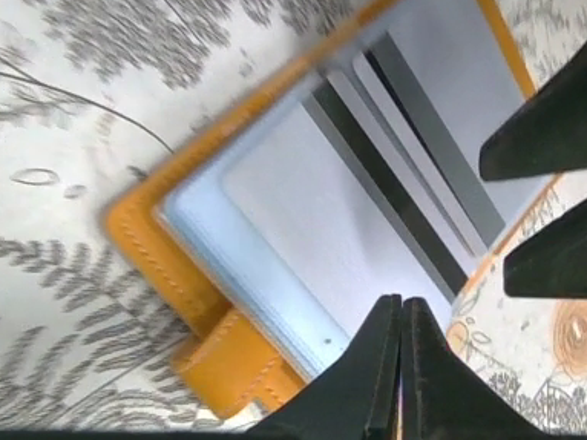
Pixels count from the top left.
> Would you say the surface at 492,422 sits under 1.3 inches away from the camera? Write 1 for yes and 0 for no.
0
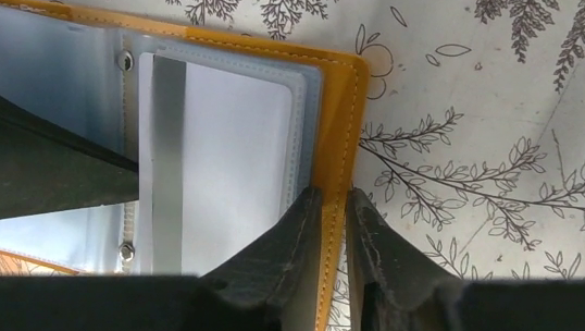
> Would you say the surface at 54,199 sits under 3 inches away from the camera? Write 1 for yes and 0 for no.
0
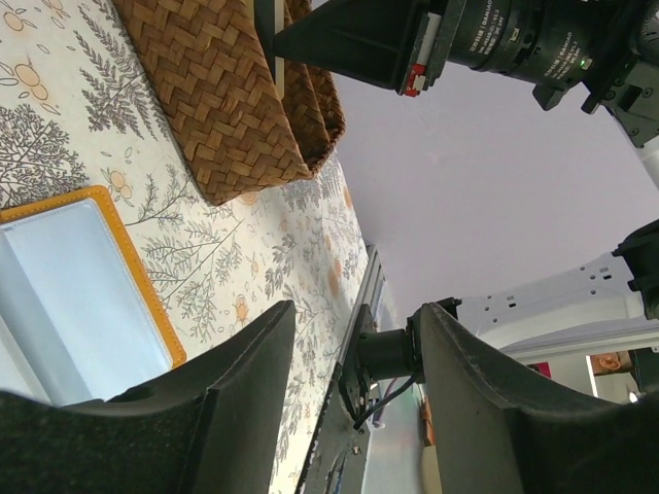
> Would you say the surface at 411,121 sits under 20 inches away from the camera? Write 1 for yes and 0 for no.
0
